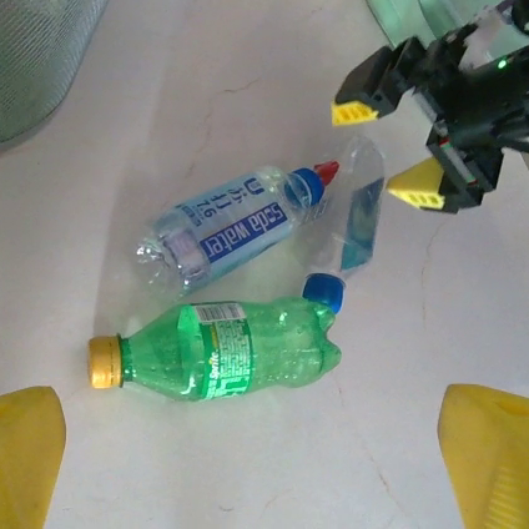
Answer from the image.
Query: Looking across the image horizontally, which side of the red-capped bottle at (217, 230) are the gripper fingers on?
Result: right
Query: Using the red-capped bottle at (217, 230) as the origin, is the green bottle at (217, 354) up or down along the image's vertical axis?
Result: down
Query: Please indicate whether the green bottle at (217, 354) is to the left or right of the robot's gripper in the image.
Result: left
